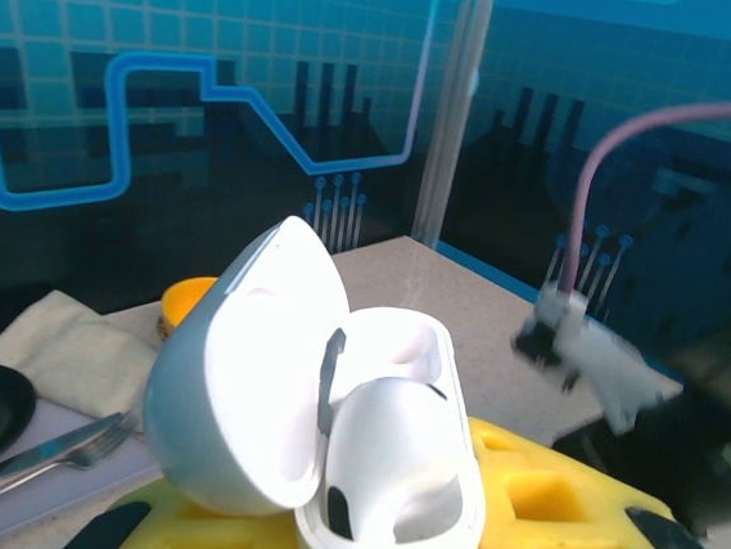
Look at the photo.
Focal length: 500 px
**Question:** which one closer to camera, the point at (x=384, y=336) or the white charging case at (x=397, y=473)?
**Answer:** The white charging case at (x=397, y=473).

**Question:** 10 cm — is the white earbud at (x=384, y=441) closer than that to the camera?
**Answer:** Yes.

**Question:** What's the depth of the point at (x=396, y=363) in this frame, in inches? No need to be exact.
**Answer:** 4 in.

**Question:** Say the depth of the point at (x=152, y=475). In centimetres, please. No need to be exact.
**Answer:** 41 cm.

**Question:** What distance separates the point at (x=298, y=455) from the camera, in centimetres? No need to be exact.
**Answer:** 5 cm.

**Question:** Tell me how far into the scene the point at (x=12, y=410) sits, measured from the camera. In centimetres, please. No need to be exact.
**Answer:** 44 cm.

